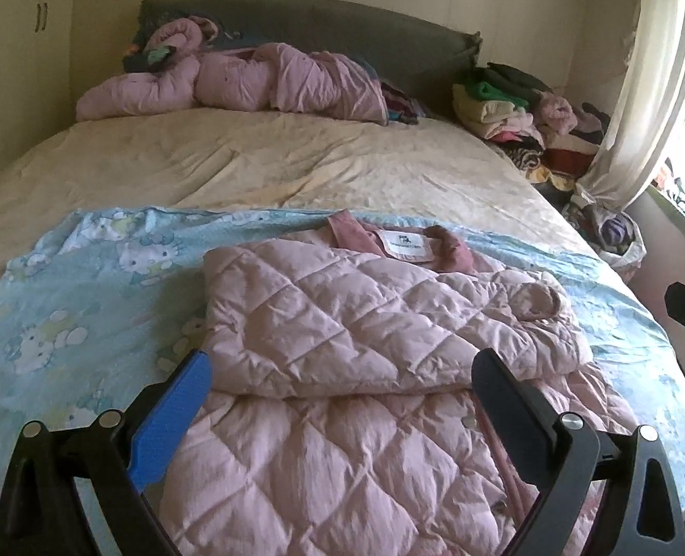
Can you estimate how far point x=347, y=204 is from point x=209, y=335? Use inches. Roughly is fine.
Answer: It's about 16 in.
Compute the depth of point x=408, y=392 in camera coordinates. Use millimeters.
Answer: About 273 mm.
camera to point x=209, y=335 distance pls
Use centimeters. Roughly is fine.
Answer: About 27 cm from the camera.
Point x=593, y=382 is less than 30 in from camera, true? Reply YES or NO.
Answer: YES.
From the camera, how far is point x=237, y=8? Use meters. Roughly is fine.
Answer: Looks like 1.27 m.
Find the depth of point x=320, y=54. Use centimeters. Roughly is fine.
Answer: Depth: 112 cm.
